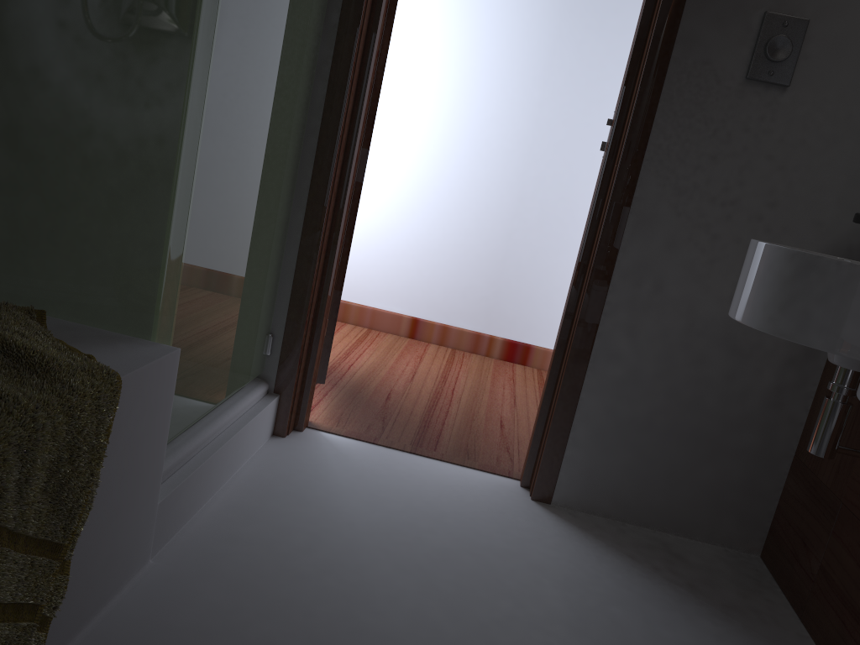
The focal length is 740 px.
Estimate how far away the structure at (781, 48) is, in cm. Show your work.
Endpoints: (786, 15), (766, 82)
Real size ≈ 17.5 cm
Size in the image = √((786 − 766)² + (82 − 15)²) = 70 px
Distance from the camera = focal length × real size ÷ size in the image = 740 × 17.5 ÷ 70 = 185.0 cm
